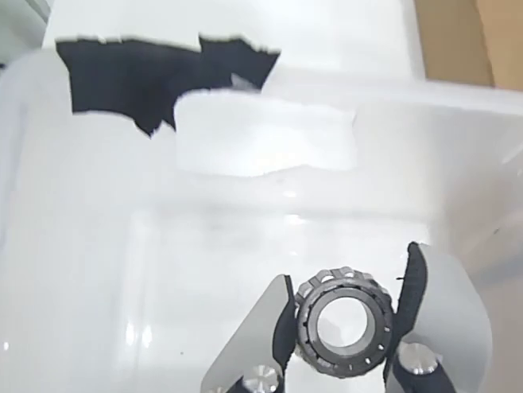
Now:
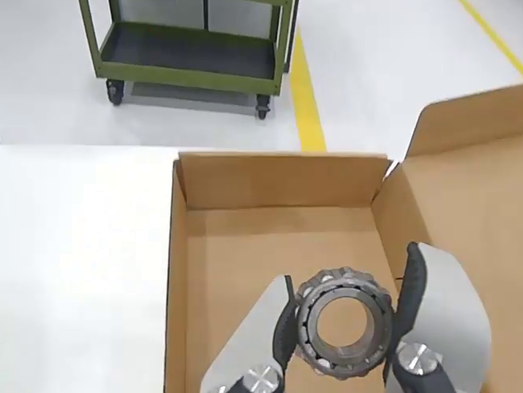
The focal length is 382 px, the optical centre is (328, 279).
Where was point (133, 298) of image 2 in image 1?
[354, 2]
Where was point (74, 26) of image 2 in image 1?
out of view
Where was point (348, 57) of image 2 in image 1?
out of view
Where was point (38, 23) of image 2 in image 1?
out of view
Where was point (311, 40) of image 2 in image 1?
out of view
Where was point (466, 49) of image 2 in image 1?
out of view
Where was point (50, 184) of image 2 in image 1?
out of view
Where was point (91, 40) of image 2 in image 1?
out of view
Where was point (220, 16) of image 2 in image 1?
out of view
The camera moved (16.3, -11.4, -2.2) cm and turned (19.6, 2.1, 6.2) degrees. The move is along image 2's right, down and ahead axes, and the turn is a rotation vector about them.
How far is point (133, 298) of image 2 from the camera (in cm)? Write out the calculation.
In image 1: (354, 2)
Lens distortion: too large to triangulate
Depth ~ 33.2 cm
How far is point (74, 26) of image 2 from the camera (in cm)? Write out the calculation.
In image 1: out of view, so can't triangulate
Depth ~ 161.1 cm
